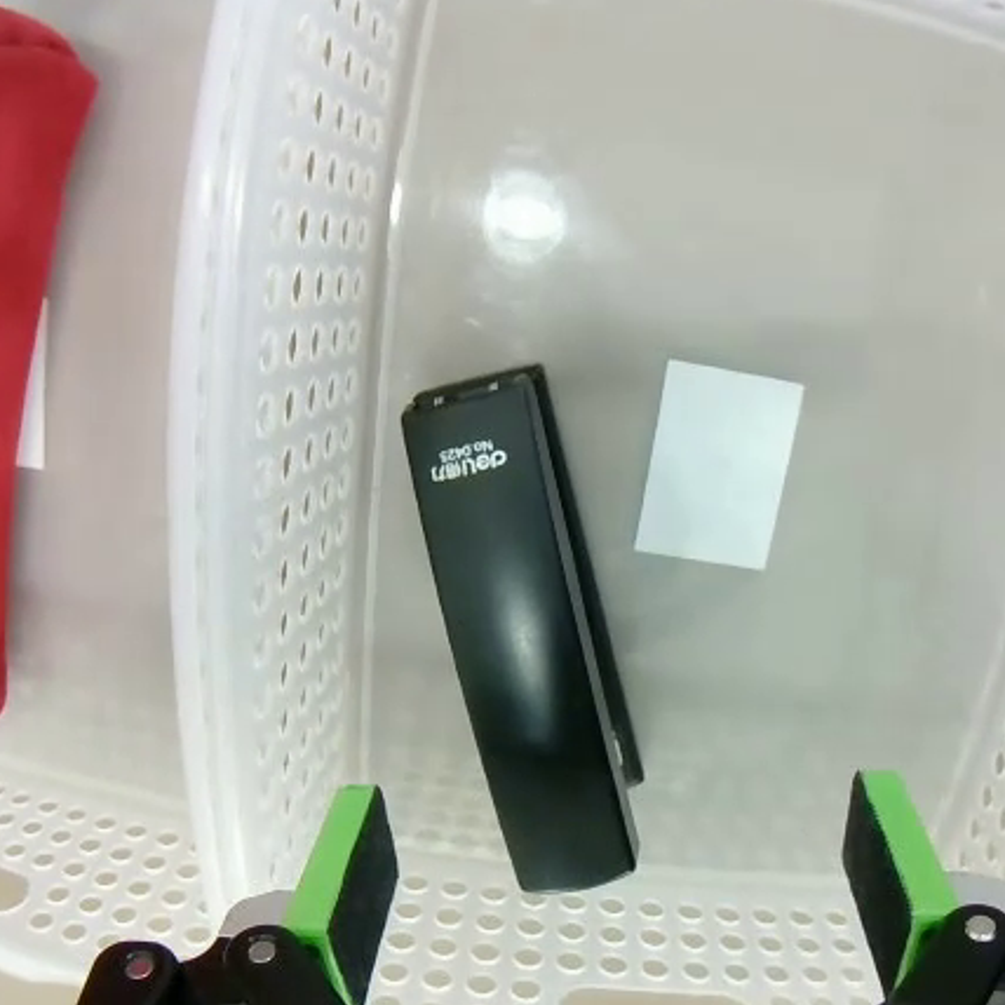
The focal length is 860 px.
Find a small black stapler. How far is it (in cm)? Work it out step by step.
Location: (524, 623)
Edges: (465, 380), (590, 888)
Span in pixels = √((590 − 465)² + (888 − 380)²) = 523 px
Actual span ≈ 11.6 cm
Distance from the camera = focal length × actual span / span in pixels = 860 × 11.6 / 523 = 19.1 cm
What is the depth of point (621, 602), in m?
0.228
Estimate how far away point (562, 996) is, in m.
0.210
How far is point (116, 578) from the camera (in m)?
0.223
